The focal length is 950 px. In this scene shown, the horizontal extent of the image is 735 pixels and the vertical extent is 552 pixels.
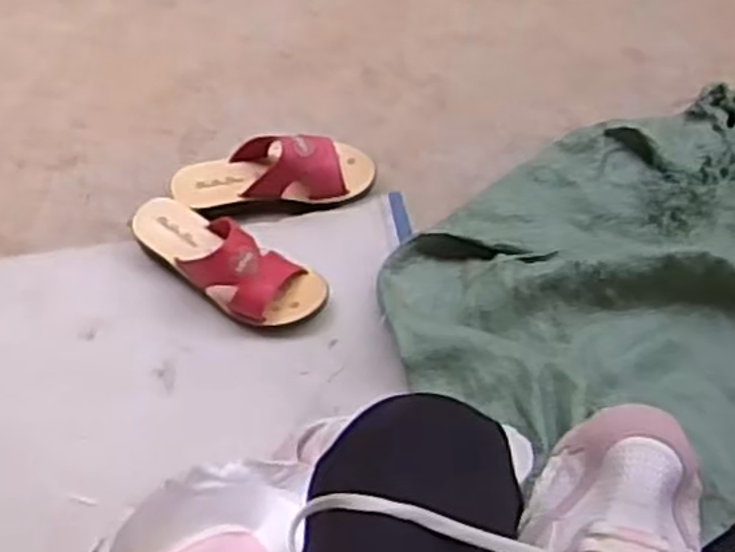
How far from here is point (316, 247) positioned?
42.47 inches

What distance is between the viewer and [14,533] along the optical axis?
35.88 inches

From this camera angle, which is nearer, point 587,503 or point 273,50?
point 587,503

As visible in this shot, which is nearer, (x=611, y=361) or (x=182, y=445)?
(x=182, y=445)

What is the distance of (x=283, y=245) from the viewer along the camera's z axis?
42.48 inches

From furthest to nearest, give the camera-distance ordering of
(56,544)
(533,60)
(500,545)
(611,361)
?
(533,60) > (611,361) > (56,544) > (500,545)

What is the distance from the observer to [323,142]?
108.8 centimetres

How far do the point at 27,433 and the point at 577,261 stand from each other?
59.4cm

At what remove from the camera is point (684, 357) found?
39.83 inches

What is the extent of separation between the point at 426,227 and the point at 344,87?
27.2cm

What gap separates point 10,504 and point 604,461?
0.63m

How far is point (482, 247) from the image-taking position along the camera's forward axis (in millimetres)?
1078

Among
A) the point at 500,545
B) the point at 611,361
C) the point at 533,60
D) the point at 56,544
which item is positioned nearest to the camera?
the point at 500,545

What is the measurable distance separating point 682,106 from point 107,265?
0.74 m

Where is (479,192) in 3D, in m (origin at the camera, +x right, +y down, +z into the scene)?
(0.133, -0.099, 1.115)

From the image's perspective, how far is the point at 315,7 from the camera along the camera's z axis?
1.32 metres

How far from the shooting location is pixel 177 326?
3.419 feet

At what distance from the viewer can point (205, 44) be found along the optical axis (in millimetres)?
1274

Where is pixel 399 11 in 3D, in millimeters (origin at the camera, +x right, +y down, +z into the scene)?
(44, -361, 1293)

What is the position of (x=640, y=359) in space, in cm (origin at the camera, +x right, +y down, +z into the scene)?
(29.8, 9.1, 103.1)

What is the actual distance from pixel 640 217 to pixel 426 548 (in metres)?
0.69

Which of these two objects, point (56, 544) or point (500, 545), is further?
point (56, 544)

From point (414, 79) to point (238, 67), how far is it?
0.23 m
